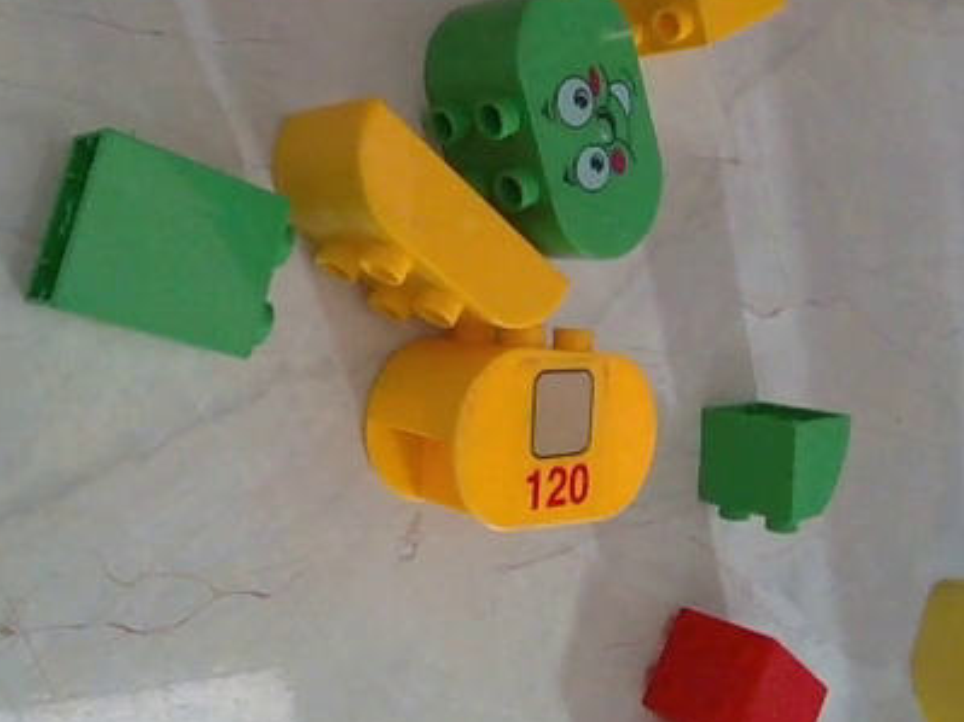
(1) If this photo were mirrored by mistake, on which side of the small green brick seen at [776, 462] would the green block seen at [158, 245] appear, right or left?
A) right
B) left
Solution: A) right
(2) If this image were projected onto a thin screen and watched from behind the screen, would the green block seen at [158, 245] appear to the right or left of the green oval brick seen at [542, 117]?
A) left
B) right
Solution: B) right
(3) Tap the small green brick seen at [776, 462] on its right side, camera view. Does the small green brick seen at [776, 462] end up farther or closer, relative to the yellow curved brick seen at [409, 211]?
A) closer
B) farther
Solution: A) closer
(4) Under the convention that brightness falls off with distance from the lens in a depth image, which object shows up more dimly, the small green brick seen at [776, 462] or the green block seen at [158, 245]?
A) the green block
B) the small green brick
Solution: B) the small green brick
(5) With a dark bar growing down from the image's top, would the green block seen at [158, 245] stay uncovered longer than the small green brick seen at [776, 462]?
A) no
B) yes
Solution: A) no
